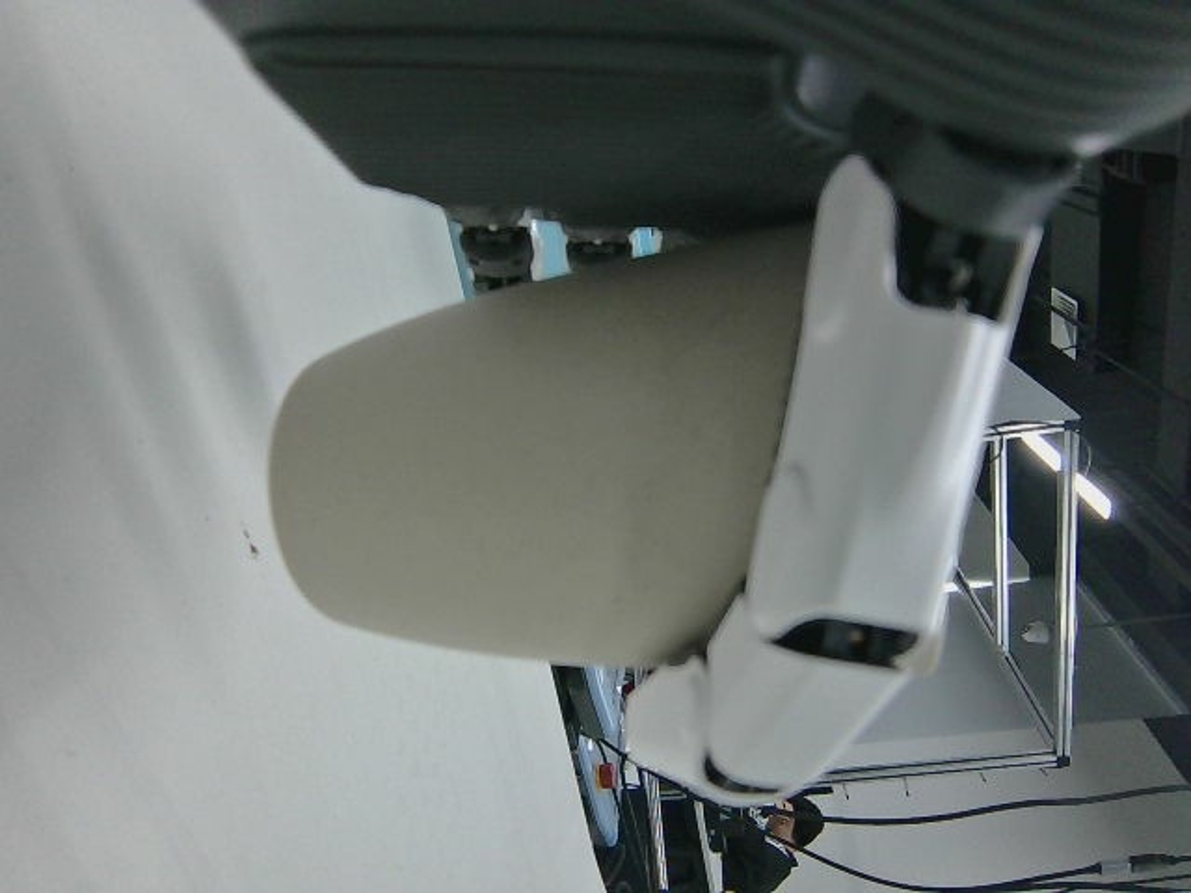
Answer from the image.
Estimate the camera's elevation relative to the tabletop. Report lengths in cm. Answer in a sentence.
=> The camera is 16.0 centimeters above the tabletop.
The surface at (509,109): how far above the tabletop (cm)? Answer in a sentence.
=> Relative to the tabletop, the height of the surface at (509,109) is 14.4 centimeters.
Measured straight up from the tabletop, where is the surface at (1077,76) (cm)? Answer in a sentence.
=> The surface at (1077,76) is 18.7 centimeters above the tabletop.
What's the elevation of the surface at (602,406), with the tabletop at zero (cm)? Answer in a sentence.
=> Relative to the tabletop, the height of the surface at (602,406) is 14.5 centimeters.
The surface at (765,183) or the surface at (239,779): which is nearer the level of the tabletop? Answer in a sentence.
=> The one that's lower is the surface at (239,779).
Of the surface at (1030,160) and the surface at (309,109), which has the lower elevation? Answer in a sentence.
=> The one that's lower is the surface at (309,109).
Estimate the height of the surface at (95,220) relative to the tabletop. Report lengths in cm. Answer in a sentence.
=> Relative to the tabletop, the height of the surface at (95,220) is 0.0 centimeters.
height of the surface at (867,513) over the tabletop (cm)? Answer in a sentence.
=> Relative to the tabletop, the height of the surface at (867,513) is 17.2 centimeters.
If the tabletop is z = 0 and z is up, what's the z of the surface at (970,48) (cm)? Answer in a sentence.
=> Relative to the tabletop, the height of the surface at (970,48) is 18.0 centimeters.
